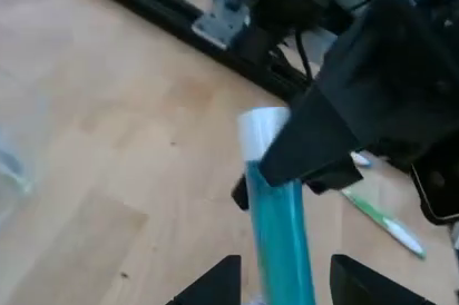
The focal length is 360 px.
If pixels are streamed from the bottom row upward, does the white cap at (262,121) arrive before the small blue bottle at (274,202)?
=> no
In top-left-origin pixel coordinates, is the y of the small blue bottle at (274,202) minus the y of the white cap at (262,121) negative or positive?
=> positive
